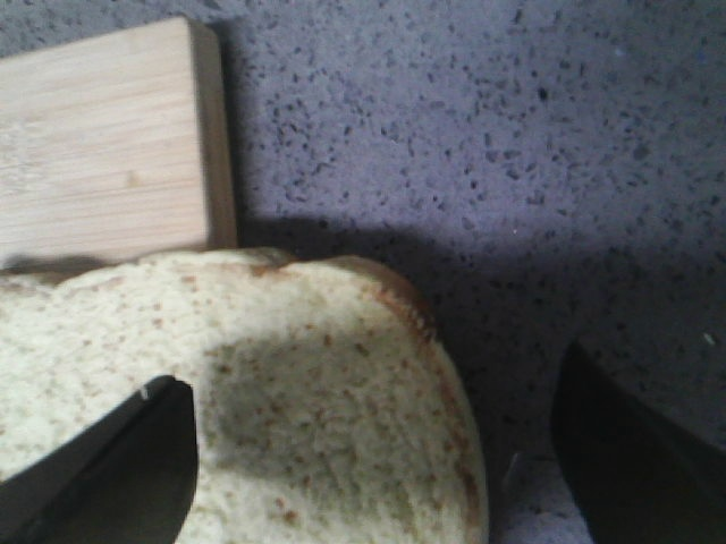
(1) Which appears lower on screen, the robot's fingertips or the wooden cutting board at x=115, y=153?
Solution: the robot's fingertips
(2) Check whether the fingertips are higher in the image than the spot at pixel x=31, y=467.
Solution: yes
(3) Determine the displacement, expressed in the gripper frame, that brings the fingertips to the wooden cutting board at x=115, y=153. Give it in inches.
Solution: left 2.8 in, up 1.7 in, forward 2.4 in
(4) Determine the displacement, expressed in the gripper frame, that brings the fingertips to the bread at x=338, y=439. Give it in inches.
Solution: left 0.3 in, down 0.5 in, forward 0.3 in
